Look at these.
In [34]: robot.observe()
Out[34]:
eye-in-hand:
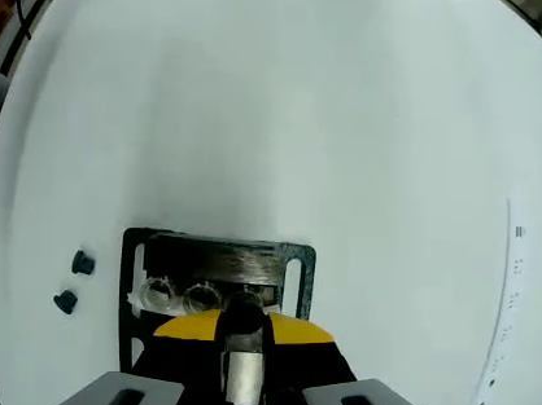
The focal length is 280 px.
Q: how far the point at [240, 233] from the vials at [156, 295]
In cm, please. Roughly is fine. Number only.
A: 8
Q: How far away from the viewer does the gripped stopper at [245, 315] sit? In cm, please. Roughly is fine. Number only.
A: 12
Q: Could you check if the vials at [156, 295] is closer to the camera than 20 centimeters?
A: Yes
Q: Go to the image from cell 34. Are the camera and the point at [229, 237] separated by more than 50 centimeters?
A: No
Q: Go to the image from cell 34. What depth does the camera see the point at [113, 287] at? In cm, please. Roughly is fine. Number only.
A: 17
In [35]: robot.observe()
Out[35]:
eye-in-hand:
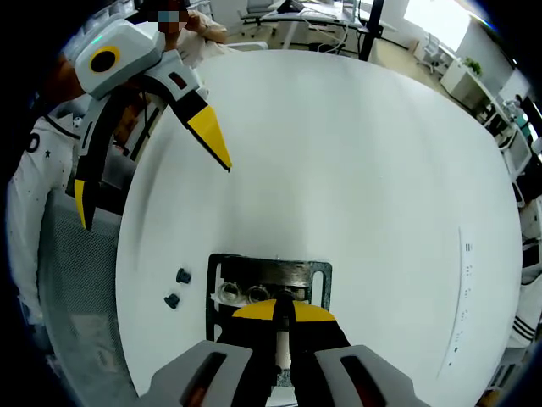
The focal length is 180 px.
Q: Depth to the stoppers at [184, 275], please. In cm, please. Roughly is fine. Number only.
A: 18
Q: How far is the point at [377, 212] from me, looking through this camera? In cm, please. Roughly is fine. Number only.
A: 21
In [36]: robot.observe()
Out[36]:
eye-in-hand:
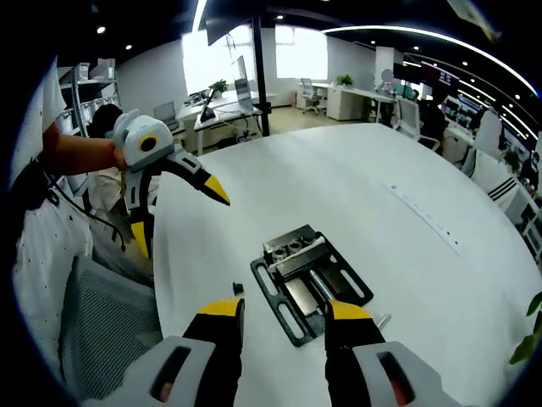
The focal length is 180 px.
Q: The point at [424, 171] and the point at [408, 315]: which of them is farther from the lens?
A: point at [424, 171]
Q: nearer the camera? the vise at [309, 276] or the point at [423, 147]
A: vise at [309, 276]
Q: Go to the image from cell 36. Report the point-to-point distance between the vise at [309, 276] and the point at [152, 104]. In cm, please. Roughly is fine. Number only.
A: 445
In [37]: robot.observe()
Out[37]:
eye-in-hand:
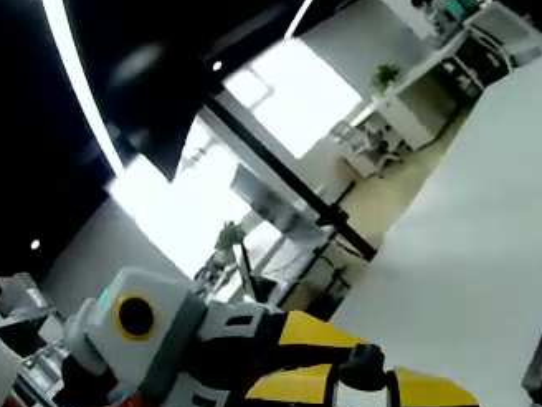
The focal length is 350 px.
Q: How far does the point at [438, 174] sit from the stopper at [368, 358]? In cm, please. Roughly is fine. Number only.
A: 79
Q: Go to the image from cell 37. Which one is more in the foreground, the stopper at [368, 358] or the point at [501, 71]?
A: stopper at [368, 358]
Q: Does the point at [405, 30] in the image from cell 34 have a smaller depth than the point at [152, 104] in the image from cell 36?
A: Yes
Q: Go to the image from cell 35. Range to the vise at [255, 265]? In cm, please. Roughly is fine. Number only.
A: 15
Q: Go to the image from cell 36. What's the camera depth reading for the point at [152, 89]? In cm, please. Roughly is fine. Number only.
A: 238
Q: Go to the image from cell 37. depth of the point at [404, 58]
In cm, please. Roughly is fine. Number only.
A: 542
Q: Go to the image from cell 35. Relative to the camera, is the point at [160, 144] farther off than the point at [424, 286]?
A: Yes
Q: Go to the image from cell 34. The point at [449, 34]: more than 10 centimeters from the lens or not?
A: Yes
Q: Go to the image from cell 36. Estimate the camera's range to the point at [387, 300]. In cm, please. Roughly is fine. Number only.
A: 22
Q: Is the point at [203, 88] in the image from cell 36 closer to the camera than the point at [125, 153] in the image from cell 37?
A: Yes
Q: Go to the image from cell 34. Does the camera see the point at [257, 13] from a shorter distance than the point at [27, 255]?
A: No
